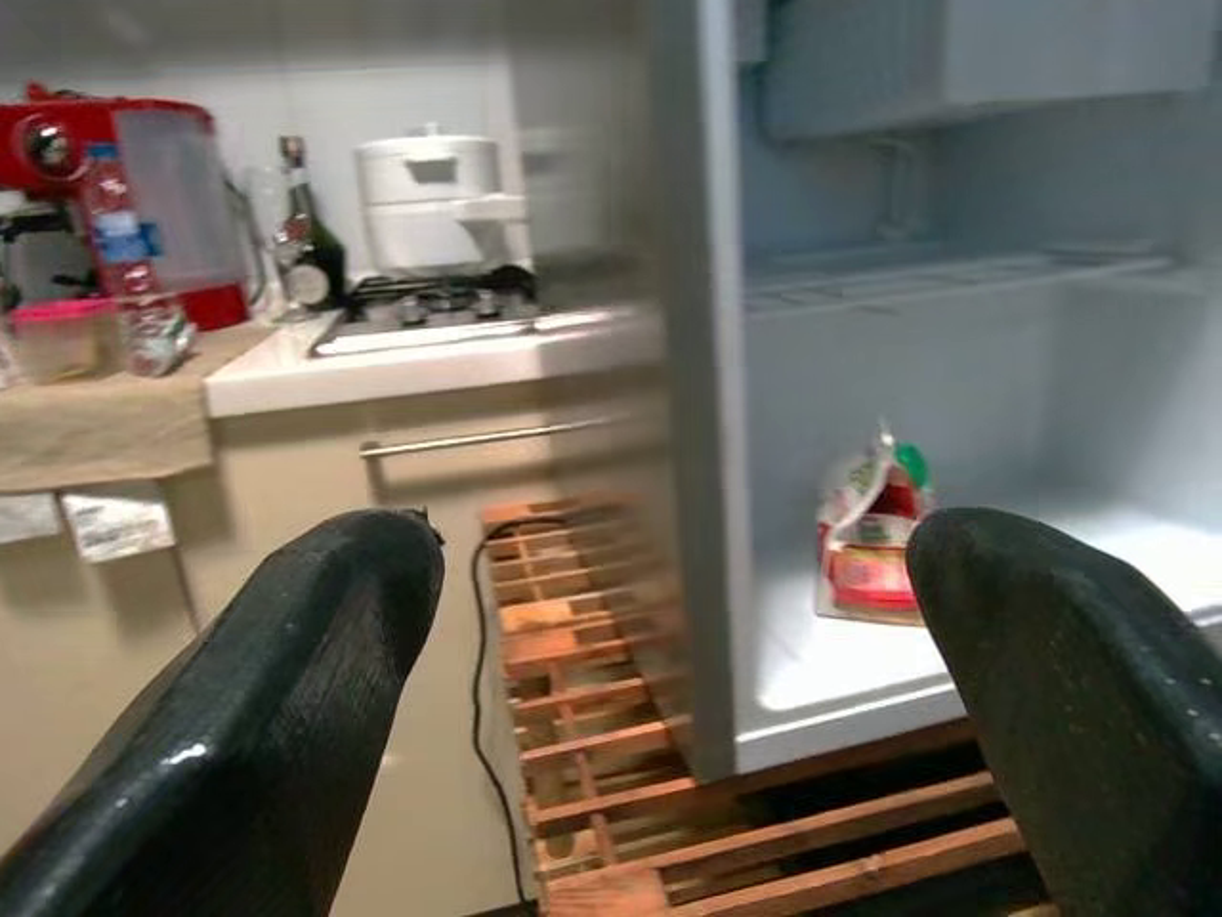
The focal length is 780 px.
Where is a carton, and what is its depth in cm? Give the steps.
Position in the image: (871, 535)
Endpoints: (865, 622), (880, 424)
Size in pixels = √((880 − 865)² + (622 − 424)²) = 199 px
True size ≈ 12.0 cm
Depth = focal length × true size / size in pixels = 780 × 12.0 / 199 = 47.0 cm
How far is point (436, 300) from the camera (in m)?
0.868
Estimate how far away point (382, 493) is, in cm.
77.8
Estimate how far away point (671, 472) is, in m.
0.359
